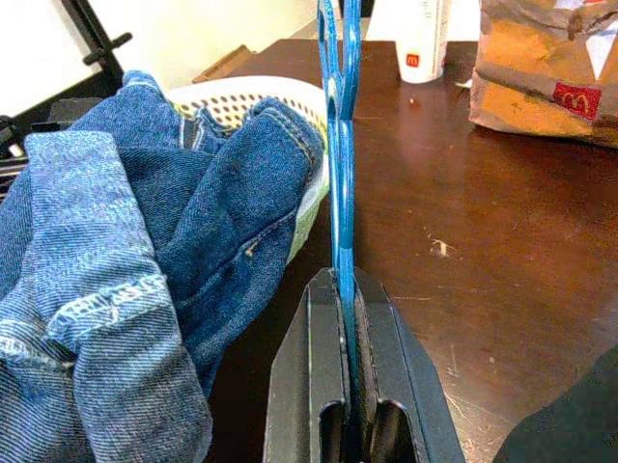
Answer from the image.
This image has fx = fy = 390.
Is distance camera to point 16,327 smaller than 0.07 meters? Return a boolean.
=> False
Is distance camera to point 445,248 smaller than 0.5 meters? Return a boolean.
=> True
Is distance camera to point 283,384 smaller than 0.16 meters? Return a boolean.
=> True
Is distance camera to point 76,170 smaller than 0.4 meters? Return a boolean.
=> True
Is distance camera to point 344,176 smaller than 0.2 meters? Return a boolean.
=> True
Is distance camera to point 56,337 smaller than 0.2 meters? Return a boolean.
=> True
